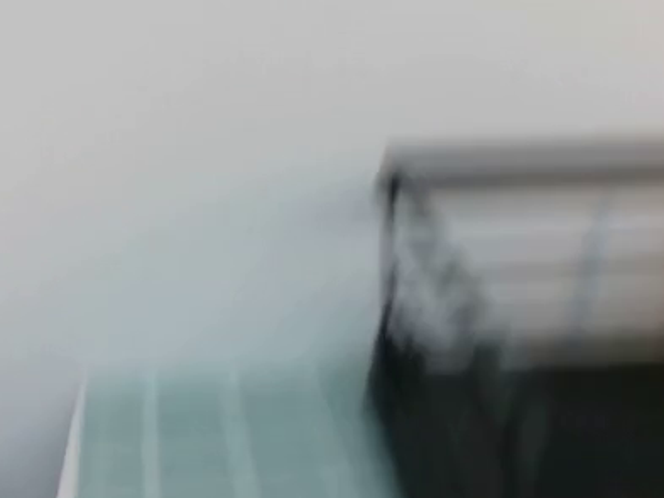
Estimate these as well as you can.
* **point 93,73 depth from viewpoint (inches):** 21.1
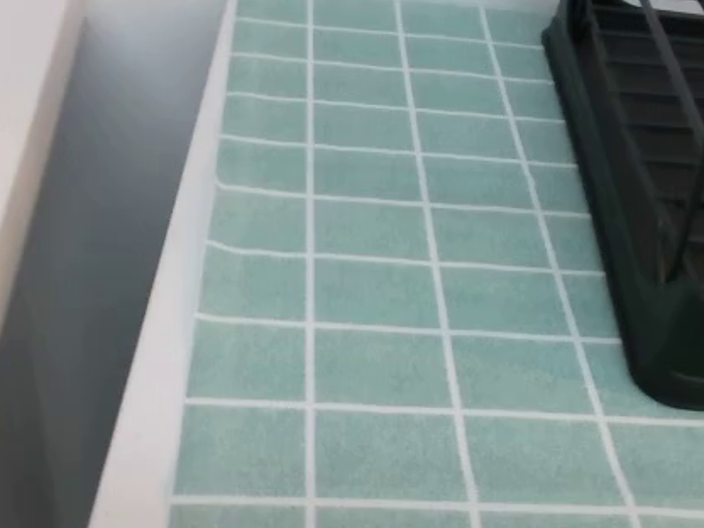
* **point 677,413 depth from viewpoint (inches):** 14.3
